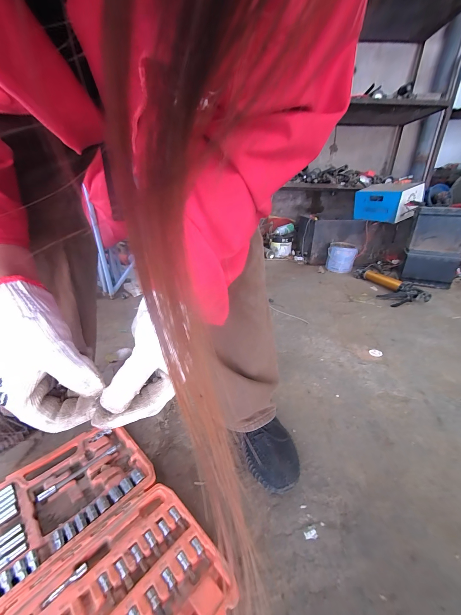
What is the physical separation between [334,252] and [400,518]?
1272 mm

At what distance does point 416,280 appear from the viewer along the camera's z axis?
1241 mm

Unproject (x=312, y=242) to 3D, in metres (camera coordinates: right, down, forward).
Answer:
(0.508, -0.408, 1.556)

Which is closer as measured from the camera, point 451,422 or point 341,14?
point 341,14

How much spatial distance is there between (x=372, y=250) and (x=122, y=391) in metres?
1.553

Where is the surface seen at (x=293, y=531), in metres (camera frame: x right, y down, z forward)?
(0.099, 0.353, 0.392)

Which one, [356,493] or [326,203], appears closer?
[356,493]

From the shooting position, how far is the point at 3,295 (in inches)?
8.65

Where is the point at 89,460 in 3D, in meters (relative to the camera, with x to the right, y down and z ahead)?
(-0.266, 0.288, 0.469)

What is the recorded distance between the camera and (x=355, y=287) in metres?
1.277

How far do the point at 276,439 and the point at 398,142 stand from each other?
2019 millimetres

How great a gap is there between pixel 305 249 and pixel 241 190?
4.801 feet

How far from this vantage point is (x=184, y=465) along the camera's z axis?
49.3cm

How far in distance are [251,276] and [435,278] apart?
127.0cm

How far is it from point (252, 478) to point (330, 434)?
0.650 ft

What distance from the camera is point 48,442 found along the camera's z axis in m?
0.533

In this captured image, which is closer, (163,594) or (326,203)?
(163,594)

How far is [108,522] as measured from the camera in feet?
1.221

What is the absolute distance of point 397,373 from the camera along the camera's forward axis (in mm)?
721

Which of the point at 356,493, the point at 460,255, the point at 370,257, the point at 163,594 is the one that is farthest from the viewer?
the point at 370,257

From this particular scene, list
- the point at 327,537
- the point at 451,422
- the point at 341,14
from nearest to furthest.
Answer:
the point at 341,14 → the point at 327,537 → the point at 451,422

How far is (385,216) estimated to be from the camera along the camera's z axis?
137.3 cm

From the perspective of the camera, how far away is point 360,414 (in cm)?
59.2
